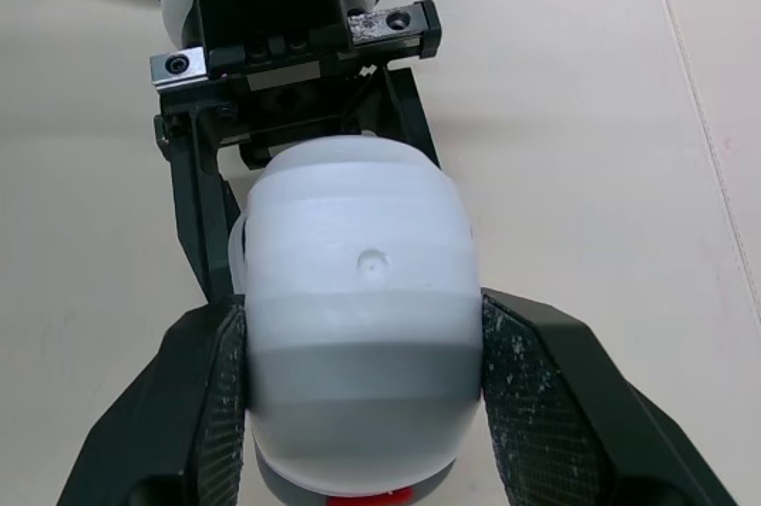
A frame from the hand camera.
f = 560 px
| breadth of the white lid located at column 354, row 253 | 1.5 inches |
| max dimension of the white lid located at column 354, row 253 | 2.6 inches |
